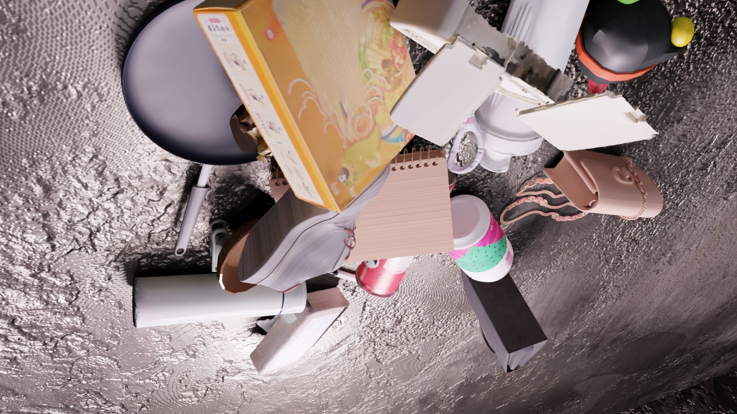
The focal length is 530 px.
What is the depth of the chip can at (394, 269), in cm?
74.9
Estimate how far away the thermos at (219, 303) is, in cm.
73.5
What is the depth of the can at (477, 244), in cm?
82.0
